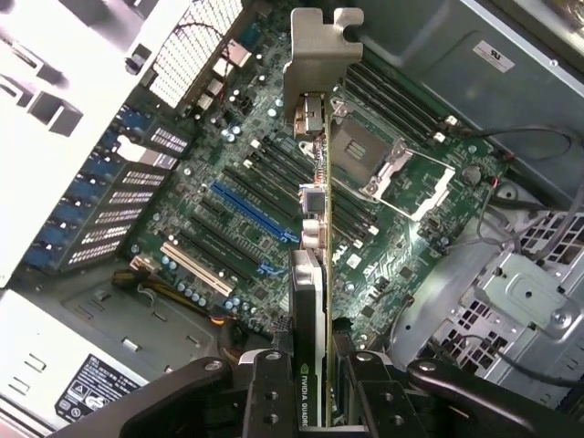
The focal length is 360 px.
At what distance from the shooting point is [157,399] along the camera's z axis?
0.275 ft

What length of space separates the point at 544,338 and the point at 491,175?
162 millimetres

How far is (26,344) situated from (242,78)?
0.294m

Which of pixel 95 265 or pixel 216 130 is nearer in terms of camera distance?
pixel 95 265

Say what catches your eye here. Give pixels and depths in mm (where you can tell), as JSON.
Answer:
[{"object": "gpu", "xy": [315, 210]}, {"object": "silvery bracket", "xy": [319, 46], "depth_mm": 117}]

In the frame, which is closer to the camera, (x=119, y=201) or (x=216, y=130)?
(x=119, y=201)

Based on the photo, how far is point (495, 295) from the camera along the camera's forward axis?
1.012 ft

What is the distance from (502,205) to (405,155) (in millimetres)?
132

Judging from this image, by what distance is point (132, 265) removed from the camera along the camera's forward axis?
36.0 cm

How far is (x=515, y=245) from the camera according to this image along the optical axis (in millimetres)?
389

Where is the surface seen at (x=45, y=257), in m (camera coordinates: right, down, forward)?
(-0.184, 0.026, 0.266)

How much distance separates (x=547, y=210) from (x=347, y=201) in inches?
8.69

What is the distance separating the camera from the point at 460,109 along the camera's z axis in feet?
1.187

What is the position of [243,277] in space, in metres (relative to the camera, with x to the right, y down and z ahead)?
(-0.050, 0.057, 0.375)

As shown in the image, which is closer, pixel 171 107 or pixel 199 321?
pixel 171 107

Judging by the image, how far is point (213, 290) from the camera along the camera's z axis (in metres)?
0.385

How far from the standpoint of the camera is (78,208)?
0.868ft

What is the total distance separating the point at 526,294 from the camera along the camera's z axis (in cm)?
30.8
